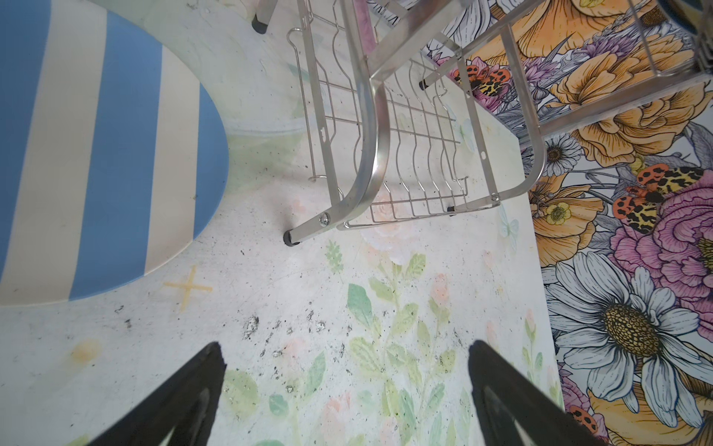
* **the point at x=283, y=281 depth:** 10in
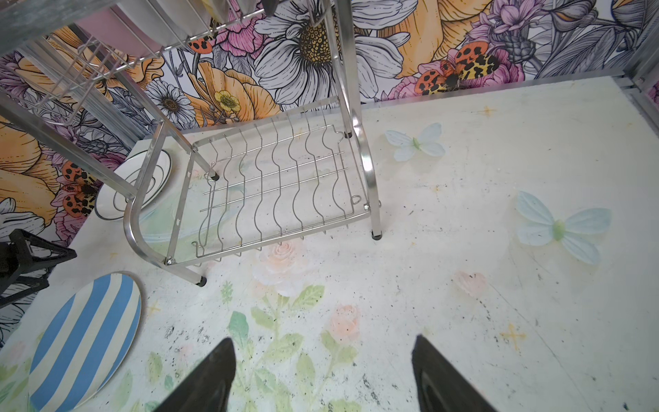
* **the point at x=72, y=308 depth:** 17in
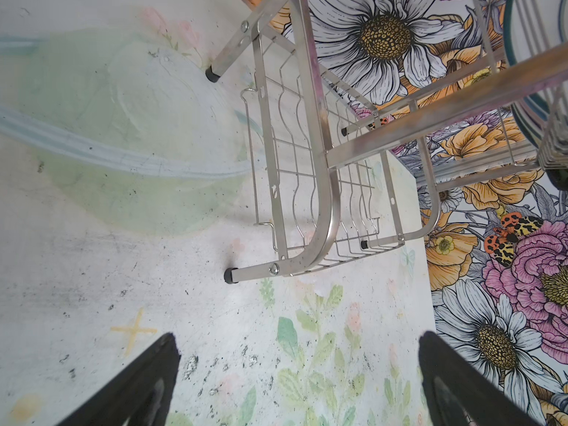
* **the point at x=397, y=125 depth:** 6in
